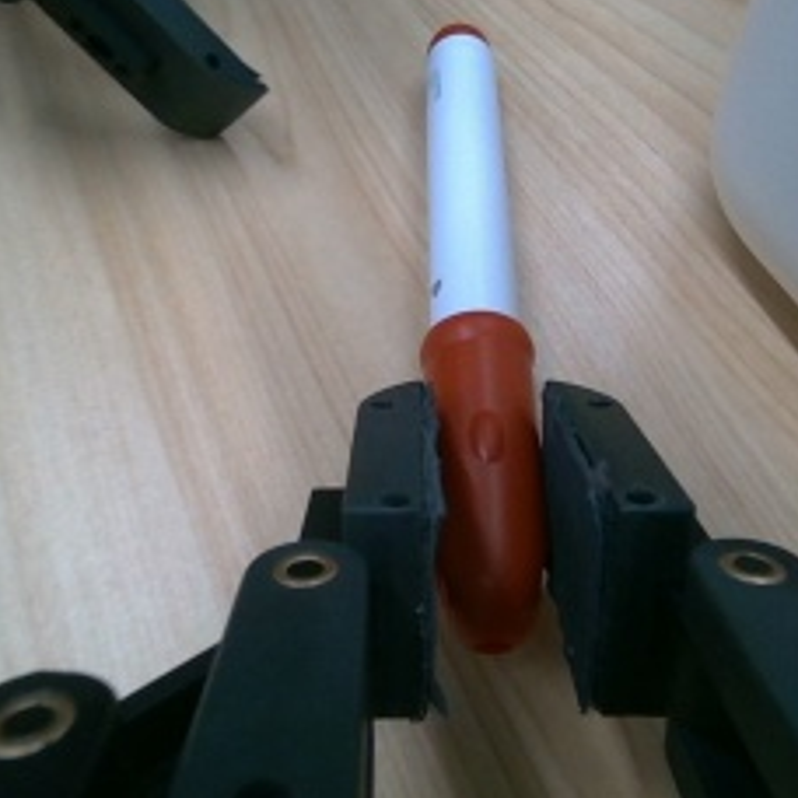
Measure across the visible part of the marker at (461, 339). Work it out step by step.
Actual size ≈ 1.4 cm
Opposite edges: (424, 342), (525, 336)
Size in pixels = √((525 - 424)² + (342 - 336)²) = 101 px
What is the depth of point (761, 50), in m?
0.116
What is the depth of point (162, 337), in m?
0.137
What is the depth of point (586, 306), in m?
0.142
